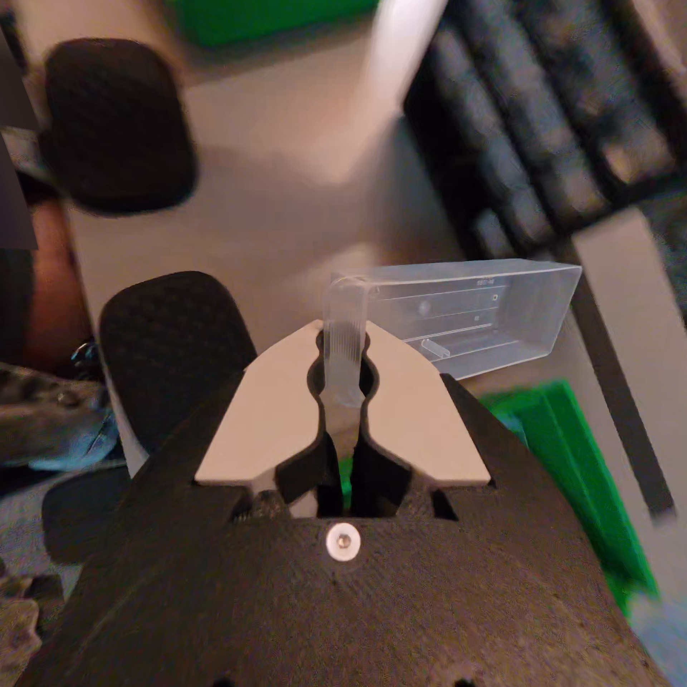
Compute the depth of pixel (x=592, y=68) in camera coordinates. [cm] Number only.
20.5
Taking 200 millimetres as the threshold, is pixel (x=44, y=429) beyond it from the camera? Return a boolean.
True
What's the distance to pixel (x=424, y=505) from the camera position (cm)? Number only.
5.9
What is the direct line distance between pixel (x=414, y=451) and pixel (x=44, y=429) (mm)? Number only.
352
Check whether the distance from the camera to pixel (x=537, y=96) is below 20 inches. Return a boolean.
True
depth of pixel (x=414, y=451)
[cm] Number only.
7.0
